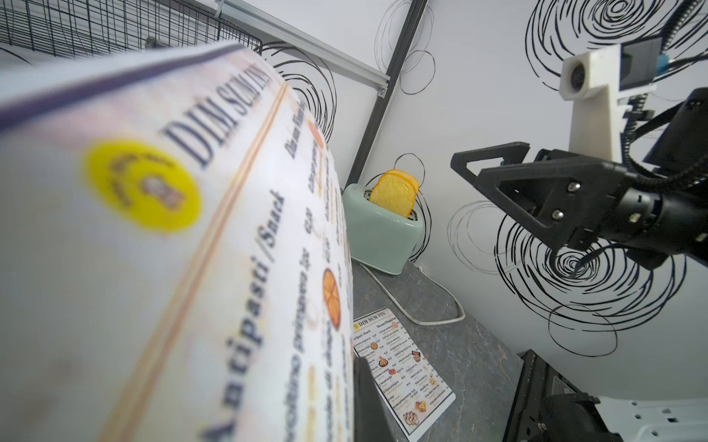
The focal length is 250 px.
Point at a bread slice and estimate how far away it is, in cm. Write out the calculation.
Pixel: (394, 192)
Endpoints: (378, 182), (415, 199)
Size in the image = sqrt((415 - 378)**2 + (199 - 182)**2) = 41 px
Real size ~ 10.0 cm
Depth = focal length * real size / size in the image = 250 * 10.0 / 41 = 61.0 cm
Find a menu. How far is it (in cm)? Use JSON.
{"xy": [414, 390], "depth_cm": 44.6}
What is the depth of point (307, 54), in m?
0.60
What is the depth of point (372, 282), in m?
0.64
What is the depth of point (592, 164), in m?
0.17
